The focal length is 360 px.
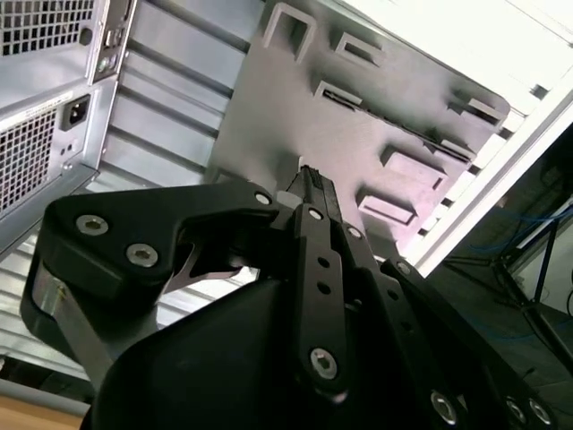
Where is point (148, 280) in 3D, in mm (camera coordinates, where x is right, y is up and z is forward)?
(-28, -14, 71)

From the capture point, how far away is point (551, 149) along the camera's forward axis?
3.652 ft

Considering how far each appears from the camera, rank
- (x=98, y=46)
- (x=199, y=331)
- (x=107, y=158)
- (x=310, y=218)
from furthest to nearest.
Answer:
(x=107, y=158)
(x=98, y=46)
(x=310, y=218)
(x=199, y=331)

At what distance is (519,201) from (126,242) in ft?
4.626

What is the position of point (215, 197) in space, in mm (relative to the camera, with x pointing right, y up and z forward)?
(-21, 4, 107)

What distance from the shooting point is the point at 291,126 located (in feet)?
1.009

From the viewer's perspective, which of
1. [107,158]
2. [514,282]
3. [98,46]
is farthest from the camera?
[514,282]

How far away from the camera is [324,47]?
0.273m

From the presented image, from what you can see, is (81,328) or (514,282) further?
(514,282)

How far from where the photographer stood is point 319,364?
0.066 metres

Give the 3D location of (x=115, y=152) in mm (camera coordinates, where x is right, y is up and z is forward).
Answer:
(-161, 56, 334)

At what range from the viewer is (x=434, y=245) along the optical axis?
0.375 meters

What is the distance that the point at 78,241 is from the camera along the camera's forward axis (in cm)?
7.1

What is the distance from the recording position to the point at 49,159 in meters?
0.269

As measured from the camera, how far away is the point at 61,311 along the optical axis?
77mm

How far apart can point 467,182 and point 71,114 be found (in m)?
0.347

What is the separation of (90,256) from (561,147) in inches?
54.71

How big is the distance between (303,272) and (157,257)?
0.114ft

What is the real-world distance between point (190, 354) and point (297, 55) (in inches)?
8.87

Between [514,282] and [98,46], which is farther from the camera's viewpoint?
[514,282]

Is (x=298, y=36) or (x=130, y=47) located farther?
(x=130, y=47)

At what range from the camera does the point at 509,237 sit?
1.267 m

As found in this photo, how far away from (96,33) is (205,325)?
0.758 feet
